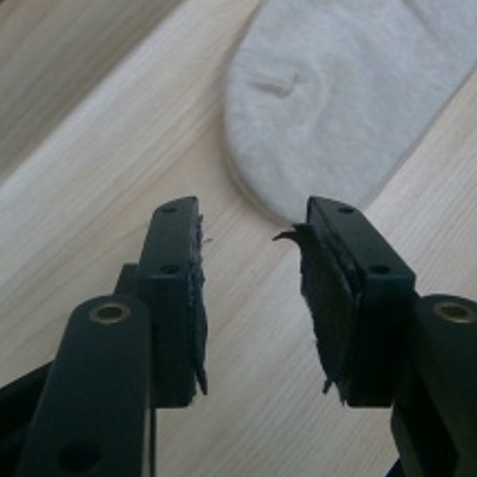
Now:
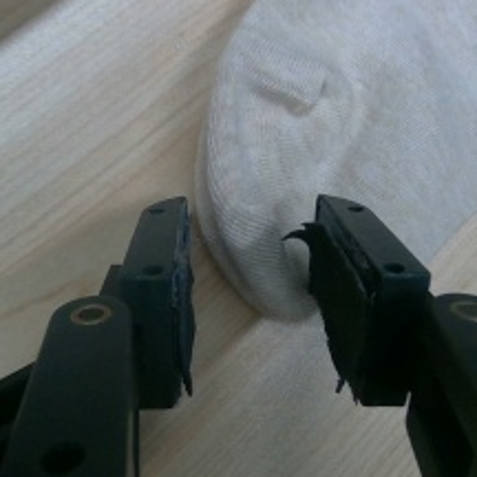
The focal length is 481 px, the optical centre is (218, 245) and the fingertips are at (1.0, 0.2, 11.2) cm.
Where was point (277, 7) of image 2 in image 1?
[262, 35]
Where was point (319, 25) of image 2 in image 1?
[290, 40]
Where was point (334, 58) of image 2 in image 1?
[303, 59]
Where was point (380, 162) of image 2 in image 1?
[341, 117]
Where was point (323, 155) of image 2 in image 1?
[303, 119]
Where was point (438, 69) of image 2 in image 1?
[374, 56]
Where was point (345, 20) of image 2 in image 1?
[308, 35]
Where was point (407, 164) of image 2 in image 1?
[358, 117]
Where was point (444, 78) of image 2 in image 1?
[379, 60]
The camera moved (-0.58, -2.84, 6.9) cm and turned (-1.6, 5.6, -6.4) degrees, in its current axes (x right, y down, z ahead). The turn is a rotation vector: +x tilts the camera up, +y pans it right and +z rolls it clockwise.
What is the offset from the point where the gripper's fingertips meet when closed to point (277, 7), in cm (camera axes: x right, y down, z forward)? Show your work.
In image 1: (262, 35)
Lens distortion: small
Corrected for the turn = (262, 35) rotated by (1.6, -5.6, 6.4) degrees = (239, 24)
Shift in x = 239 - 277 = -38 px
Pixels from centre = 239 - 218 = 21 px
Depth = (focal length * move right - pixels from centre * move ahead) / shift = (481 * (-0.58) - 21 * 6.9) / (-38) = (-278.98 - 144.9) / (-38) = -423.88 / (-38) = 11.2 cm
Right of the camera = (x - centre x) * depth / focal length = (277 - 218) * 11.2 / 481 = 1.4 cm
Down from the camera = (y - centre y) * depth / focal length = (7 - 245) * 11.2 / 481 = -5.5 cm
From the fingertips = (right, down, depth) - fingertips = (1.4, -5.5, 11.2) - (1.0, 0.2, 11.2) = (0.4, -5.7, 0.0) cm
Between the fingers? no
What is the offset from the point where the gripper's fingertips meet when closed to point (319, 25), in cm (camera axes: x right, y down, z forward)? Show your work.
In image 1: (290, 40)
Lens distortion: small
Corrected for the turn = (290, 40) rotated by (1.6, -5.6, 6.4) degrees = (266, 33)
Shift in x = 266 - 319 = -53 px
Pixels from centre = 266 - 218 = 48 px
Depth = (focal length * move right - pixels from centre * move ahead) / shift = (481 * (-0.58) - 48 * 6.9) / (-53) = (-278.98 - 331.2) / (-53) = -610.18 / (-53) = 11.5 cm
Right of the camera = (x - centre x) * depth / focal length = (319 - 218) * 11.5 / 481 = 2.4 cm
Down from the camera = (y - centre y) * depth / focal length = (25 - 245) * 11.5 / 481 = -5.3 cm
From the fingertips = (right, down, depth) - fingertips = (2.4, -5.3, 11.5) - (1.0, 0.2, 11.2) = (1.4, -5.5, 0.3) cm
Between the fingers? no
